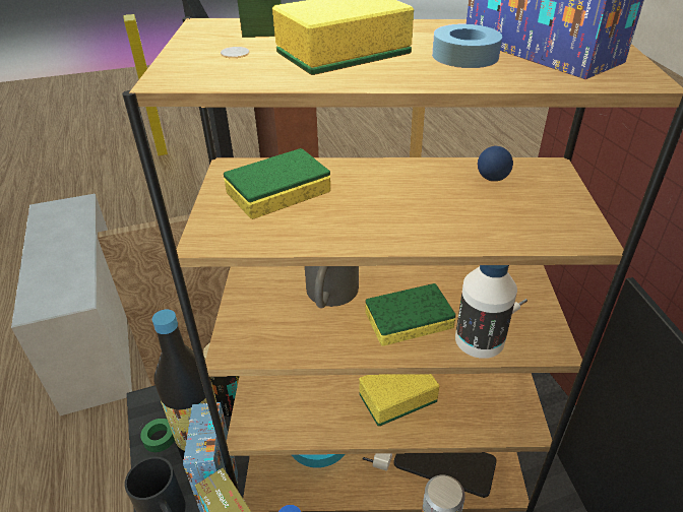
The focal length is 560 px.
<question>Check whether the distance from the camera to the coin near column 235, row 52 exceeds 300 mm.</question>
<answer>yes</answer>
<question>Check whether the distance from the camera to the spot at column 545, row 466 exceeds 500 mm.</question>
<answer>yes</answer>
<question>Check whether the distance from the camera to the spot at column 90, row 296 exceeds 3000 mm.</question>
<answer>no</answer>
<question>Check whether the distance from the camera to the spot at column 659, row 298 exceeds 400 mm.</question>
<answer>yes</answer>
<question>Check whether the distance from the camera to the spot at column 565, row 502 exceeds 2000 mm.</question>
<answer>no</answer>
